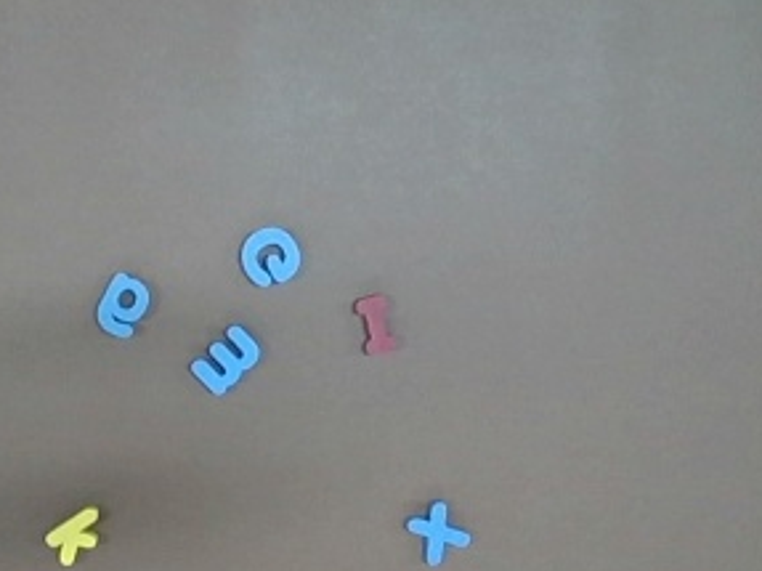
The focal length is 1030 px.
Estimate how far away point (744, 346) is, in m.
0.587
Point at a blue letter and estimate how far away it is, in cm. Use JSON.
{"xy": [234, 359], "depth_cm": 57.2}
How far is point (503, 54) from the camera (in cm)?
55.5
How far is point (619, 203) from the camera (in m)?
0.570
